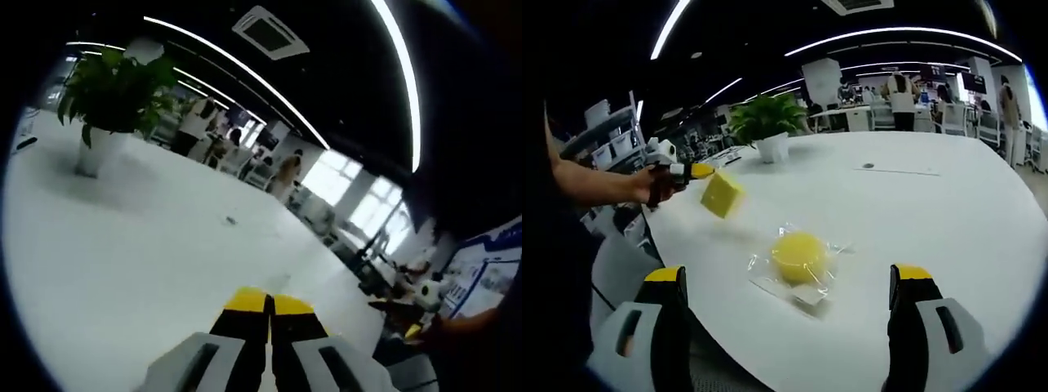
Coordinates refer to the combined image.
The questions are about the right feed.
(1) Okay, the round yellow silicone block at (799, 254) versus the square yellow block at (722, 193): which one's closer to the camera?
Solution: The round yellow silicone block.
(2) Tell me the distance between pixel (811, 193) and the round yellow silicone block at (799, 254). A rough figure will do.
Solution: 25 cm.
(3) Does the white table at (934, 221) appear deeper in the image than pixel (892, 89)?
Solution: No.
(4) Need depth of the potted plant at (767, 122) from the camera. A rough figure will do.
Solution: 69 cm.
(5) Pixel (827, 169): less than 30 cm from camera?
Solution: No.
